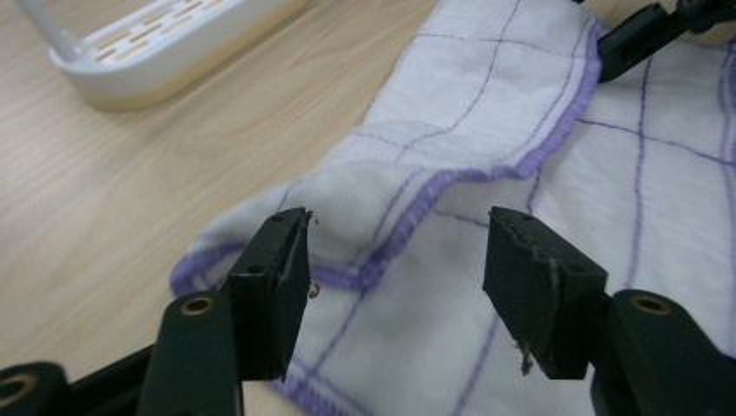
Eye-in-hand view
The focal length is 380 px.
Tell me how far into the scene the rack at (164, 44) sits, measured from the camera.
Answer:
19.0 cm
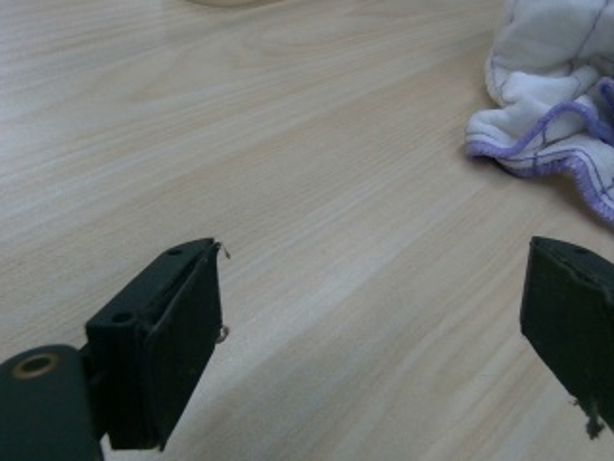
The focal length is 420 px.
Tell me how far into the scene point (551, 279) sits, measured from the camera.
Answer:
8.2 cm
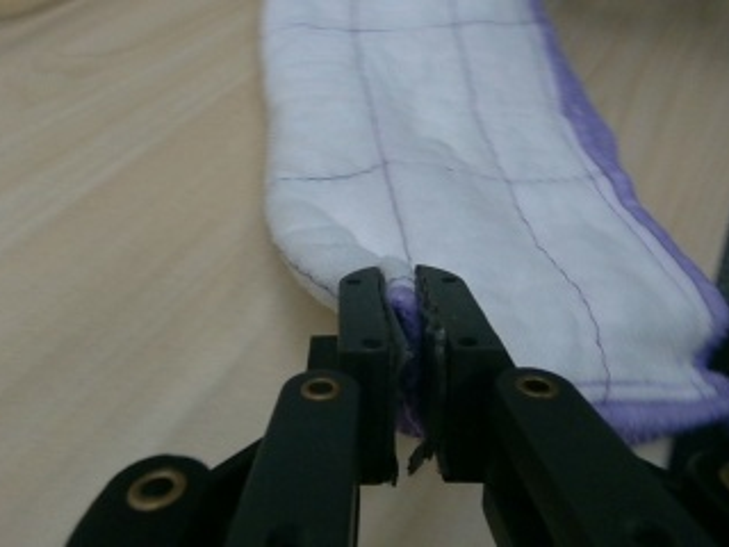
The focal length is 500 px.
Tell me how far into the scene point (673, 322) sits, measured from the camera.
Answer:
13.8 cm
